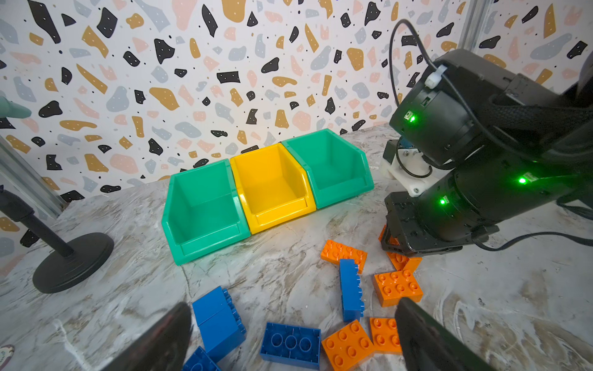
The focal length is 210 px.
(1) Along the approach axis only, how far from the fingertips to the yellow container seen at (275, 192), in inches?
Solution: Around 13.6 inches forward.
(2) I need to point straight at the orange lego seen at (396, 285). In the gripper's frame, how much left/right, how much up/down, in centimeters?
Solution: Shift 12.9 centimeters right and 12.4 centimeters down.
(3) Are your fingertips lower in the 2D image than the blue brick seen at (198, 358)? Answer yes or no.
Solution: No.
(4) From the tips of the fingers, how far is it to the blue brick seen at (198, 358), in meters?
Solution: It measures 0.199 meters.
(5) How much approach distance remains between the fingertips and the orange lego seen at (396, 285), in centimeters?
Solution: About 12.0 centimeters.
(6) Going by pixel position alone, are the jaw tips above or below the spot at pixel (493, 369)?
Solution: In the image, the jaw tips are above the spot at pixel (493, 369).
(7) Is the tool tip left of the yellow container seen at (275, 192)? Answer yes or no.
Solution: no
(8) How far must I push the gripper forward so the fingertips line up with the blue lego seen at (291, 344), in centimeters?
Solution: Around 7.3 centimeters to go.
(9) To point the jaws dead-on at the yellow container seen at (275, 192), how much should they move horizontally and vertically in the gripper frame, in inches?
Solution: Shift 1.6 inches left and 4.6 inches down.
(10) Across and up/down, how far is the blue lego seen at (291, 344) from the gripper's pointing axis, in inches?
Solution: You'd move 0.1 inches left and 6.2 inches down.
